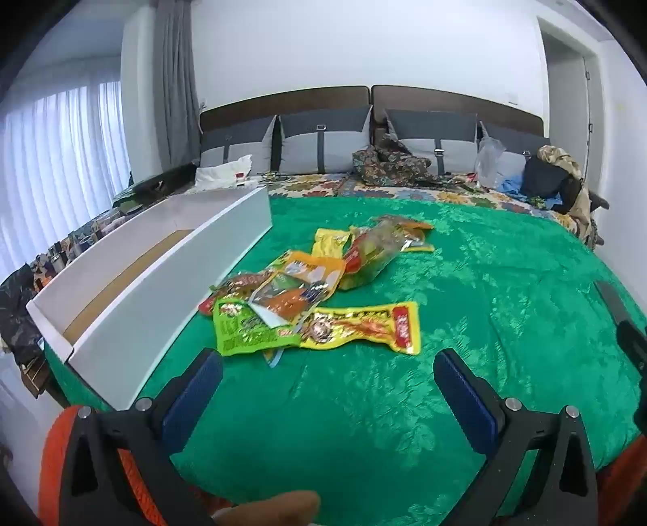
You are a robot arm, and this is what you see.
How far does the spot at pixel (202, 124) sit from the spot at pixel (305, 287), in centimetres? 183.0 cm
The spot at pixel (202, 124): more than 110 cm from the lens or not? yes
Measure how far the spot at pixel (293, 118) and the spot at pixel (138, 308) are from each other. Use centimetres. 144.0 cm
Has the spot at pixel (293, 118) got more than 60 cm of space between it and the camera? yes
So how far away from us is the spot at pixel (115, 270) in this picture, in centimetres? 40.4 cm
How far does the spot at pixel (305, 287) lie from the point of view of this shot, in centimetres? 31.6 cm
